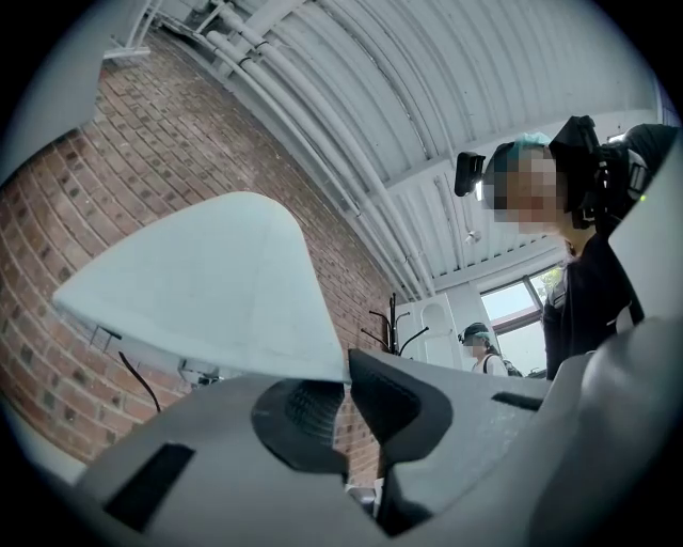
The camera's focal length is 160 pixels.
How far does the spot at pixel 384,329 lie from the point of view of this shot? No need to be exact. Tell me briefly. Somewhere near 5 feet.
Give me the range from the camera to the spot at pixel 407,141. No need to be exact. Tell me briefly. About 4 feet from the camera.
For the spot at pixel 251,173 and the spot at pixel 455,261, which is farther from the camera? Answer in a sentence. That's the spot at pixel 455,261.
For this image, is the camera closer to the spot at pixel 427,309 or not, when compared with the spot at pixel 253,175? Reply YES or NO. NO
